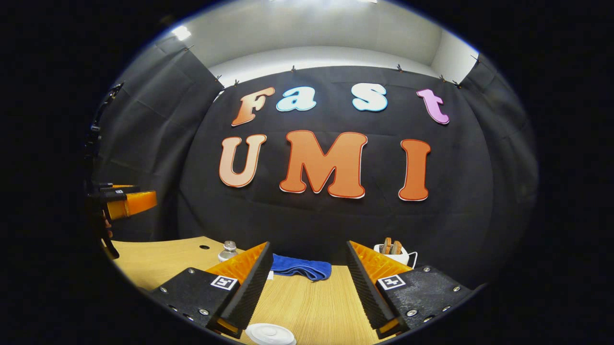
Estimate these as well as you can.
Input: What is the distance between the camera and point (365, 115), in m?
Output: about 0.598 m
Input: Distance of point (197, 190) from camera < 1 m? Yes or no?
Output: yes
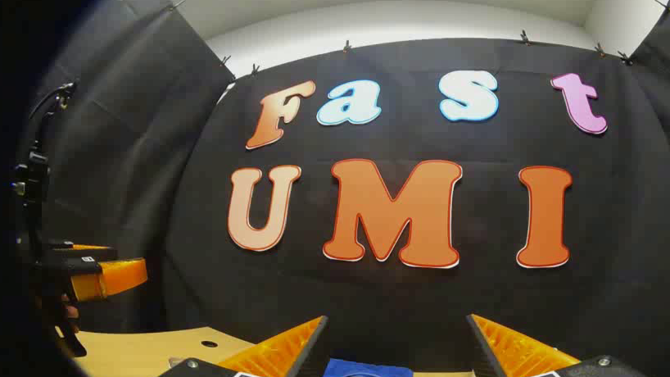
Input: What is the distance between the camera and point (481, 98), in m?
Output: about 0.637 m
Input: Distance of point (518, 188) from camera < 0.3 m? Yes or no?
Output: no
